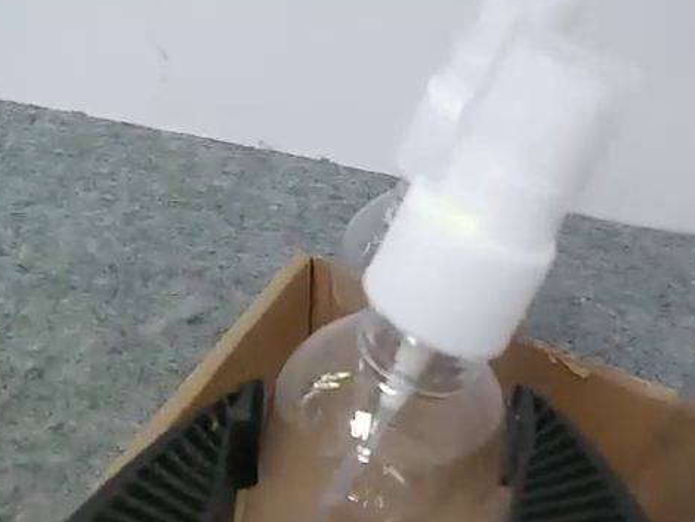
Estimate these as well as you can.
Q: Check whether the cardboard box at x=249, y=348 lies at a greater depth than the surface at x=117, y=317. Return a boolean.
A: false
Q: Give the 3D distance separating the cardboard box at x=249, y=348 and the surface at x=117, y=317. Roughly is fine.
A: Estimated: 112 mm.
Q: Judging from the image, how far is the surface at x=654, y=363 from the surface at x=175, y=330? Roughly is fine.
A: Best guess: 235 mm.
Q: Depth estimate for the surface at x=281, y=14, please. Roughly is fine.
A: The surface at x=281, y=14 sits about 368 mm away.
